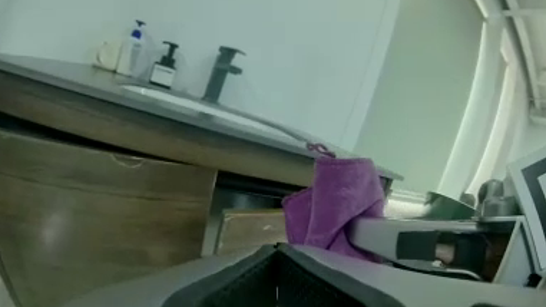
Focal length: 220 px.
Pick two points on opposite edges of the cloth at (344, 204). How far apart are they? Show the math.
Physical size ~ 8.1 cm
Edge pixels: (294, 193), (383, 213)
Size in pixels = sqrt((383 - 294)**2 + (213 - 193)**2) = 91 px
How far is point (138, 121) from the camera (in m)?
0.251
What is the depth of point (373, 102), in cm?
116.8
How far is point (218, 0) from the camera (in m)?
0.651
